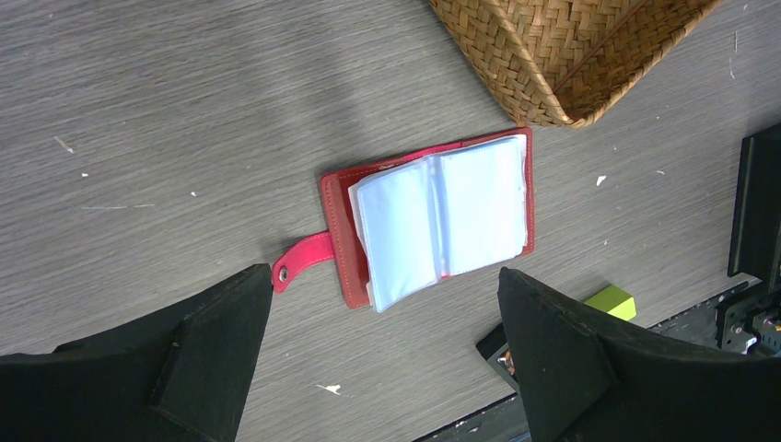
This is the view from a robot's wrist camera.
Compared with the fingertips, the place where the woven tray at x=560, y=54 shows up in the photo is higher.
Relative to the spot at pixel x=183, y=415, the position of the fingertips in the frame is higher.
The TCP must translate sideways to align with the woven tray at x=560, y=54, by 12.3 cm to the right.
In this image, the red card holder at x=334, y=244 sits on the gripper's left.
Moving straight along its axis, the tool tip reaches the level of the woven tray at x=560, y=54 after 18.6 cm.
